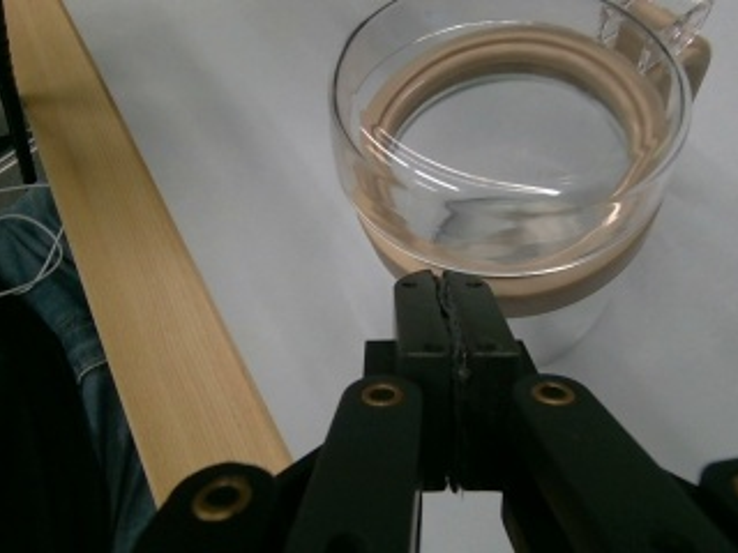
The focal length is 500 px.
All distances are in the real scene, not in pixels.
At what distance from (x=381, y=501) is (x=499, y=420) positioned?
0.030m

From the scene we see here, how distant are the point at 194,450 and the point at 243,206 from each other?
0.117 meters

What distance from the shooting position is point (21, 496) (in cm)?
26.7

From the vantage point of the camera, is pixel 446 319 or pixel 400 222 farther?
pixel 400 222

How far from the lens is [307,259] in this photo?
0.769 ft

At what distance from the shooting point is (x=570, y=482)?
0.054 meters

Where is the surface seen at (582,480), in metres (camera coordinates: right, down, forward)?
(0.024, 0.023, 0.054)

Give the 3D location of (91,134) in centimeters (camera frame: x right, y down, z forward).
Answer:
(-17.3, -8.8, 32.0)

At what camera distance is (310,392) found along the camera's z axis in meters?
0.211

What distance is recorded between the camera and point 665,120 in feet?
0.371

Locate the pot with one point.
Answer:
[508,150]

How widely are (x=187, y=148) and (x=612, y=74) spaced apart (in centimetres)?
22.3

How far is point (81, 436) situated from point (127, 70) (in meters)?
0.222

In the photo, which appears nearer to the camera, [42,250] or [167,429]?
[167,429]

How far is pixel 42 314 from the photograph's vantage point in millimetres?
331

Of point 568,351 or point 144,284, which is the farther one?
point 144,284

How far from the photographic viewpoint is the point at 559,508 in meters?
0.056

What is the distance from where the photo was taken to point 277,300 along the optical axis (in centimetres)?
23.0
